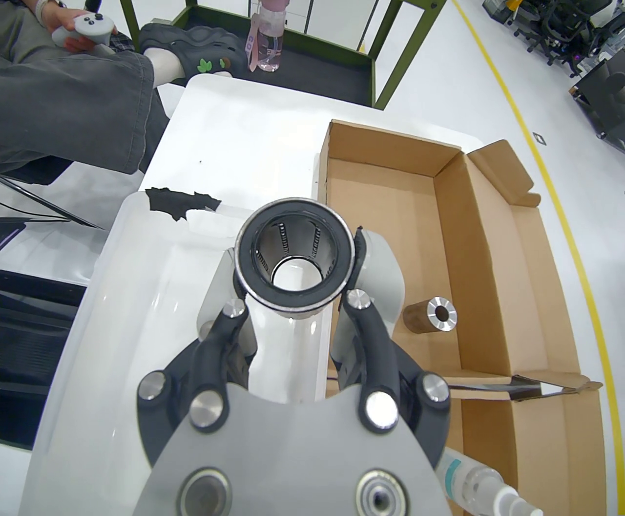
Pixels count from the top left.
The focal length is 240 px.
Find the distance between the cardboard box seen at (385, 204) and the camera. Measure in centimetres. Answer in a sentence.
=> The cardboard box seen at (385, 204) sits 36.4 cm from the camera.
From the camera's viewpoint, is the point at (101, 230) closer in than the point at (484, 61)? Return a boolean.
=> True
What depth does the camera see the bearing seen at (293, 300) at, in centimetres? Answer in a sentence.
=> The estimated depth of the bearing seen at (293, 300) from the camera is 10.3 cm.
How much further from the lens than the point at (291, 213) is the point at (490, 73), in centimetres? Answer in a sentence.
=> Depth-wise, the point at (490, 73) exceeds the point at (291, 213) by 183.0 cm.
